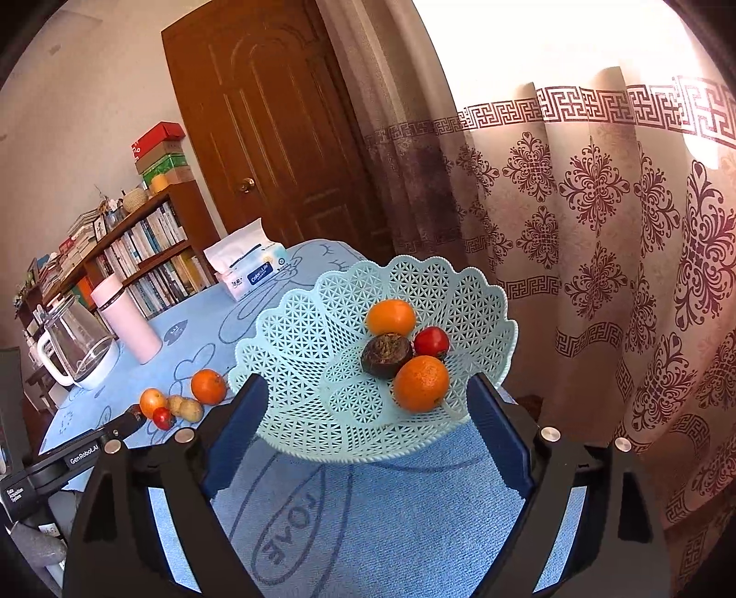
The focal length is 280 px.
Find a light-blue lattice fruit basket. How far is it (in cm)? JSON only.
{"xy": [328, 412], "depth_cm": 20.9}
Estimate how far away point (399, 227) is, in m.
0.981
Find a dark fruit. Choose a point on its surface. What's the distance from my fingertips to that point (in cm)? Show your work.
Where the fingertips would meet: at (367, 379), depth ≈ 12.9 cm
Dark fruit: at (387, 352), depth ≈ 21.4 cm
Forward = object depth − fingertip depth = 21.4 − 12.9 = 8.5 cm
Right of the fingertips ≈ 1.6 cm
Down from the fingertips ≈ 0.2 cm
Straight-line distance = √(forward² + right² + down²) = √(8.5² + 1.6² + 0.2²) = 8.7 cm
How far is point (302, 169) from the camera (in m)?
1.183
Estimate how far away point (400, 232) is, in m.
0.979
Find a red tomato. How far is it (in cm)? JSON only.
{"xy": [430, 341], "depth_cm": 21.7}
